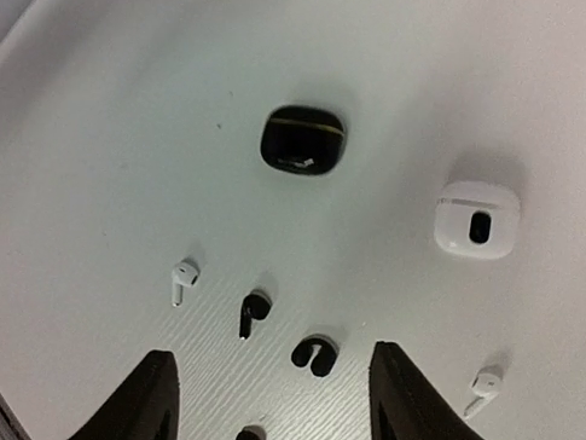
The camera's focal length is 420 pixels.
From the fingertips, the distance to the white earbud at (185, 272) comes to 0.191 meters.
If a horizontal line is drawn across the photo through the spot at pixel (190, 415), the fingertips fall above it.
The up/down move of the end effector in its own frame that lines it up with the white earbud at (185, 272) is 0.103 meters down.
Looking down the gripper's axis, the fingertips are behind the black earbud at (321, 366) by 0.092 meters.
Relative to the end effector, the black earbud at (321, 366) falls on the right.
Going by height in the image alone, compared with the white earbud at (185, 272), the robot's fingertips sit lower.
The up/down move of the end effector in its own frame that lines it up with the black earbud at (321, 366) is 0.131 meters down.
